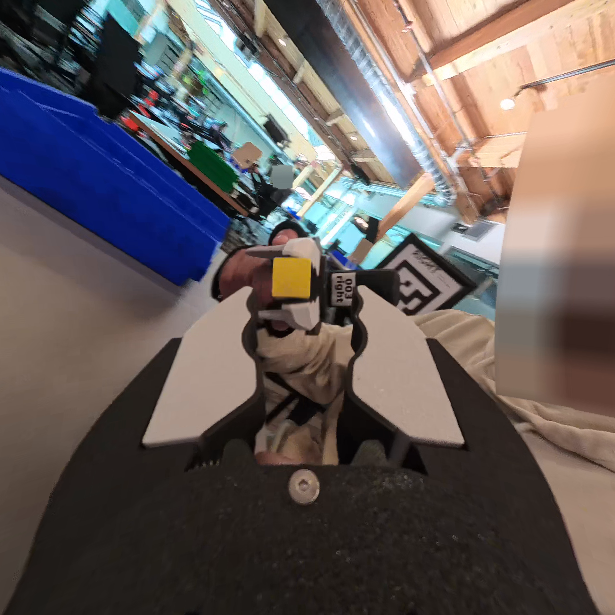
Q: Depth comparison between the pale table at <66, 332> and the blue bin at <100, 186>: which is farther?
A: blue bin
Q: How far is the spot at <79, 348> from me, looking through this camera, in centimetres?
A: 22.8
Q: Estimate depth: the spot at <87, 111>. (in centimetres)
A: 42.8
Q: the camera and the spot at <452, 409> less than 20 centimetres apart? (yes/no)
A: Yes
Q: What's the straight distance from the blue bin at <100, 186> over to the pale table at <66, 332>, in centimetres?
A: 20.7
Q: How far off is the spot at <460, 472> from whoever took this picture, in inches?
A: 2.2
